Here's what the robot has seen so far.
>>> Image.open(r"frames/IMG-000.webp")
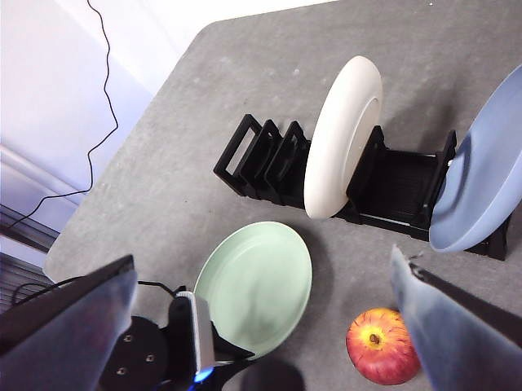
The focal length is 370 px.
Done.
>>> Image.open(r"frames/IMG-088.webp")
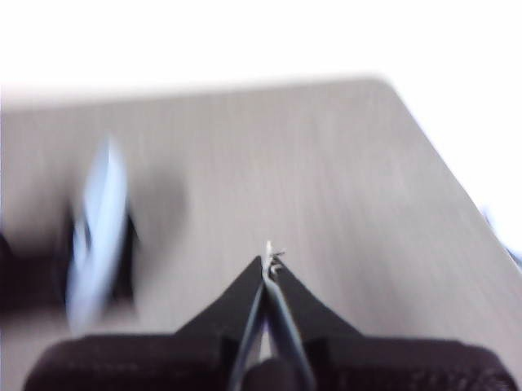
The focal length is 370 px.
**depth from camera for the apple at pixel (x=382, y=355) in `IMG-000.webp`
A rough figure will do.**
About 0.35 m.

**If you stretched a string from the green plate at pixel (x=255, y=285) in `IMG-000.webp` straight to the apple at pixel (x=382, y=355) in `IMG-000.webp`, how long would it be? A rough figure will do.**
About 0.22 m.

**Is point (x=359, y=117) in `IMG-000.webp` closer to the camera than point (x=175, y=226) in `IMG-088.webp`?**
Yes.

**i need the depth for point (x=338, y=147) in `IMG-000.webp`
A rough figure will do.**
About 0.37 m.

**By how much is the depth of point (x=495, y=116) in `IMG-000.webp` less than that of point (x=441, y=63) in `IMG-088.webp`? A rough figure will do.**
0.41 m.

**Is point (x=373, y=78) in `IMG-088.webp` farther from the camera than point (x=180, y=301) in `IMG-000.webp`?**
Yes.

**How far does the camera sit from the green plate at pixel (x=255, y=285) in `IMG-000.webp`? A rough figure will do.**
About 0.53 m.

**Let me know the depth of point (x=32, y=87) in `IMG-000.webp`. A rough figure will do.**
About 1.16 m.

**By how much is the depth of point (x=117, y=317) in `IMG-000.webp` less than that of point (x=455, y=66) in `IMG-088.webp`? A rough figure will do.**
0.72 m.

